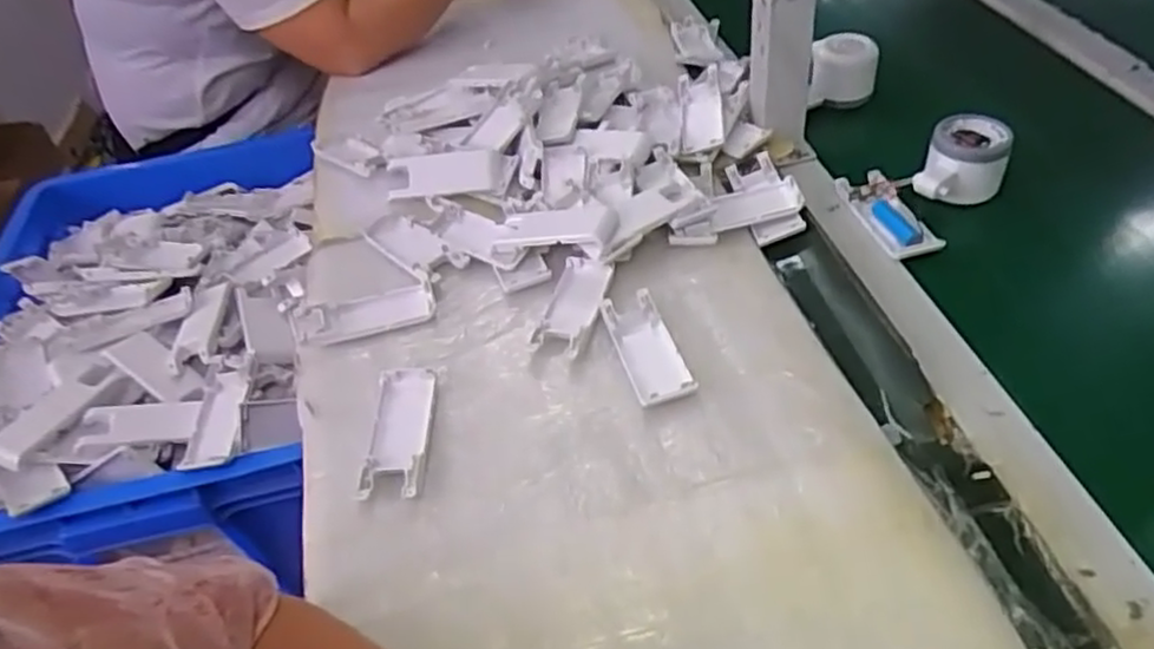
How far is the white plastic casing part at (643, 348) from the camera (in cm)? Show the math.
Edge pixels: (608, 298), (656, 404)
True size ≈ 8.2 cm
Size in the image = √((656 − 608)² + (404 − 298)²) = 116 px
Focal length ≈ 790 px
Depth = focal length × true size / size in the image = 790 × 8.2 / 116 = 55.8 cm
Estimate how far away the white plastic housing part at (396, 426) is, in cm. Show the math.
Edge pixels: (395, 369), (366, 499)
True size ≈ 8.9 cm
Size in the image = √((395 − 366)² + (499 − 369)²) = 133 px
Depth = focal length × true size / size in the image = 790 × 8.9 / 133 = 52.9 cm
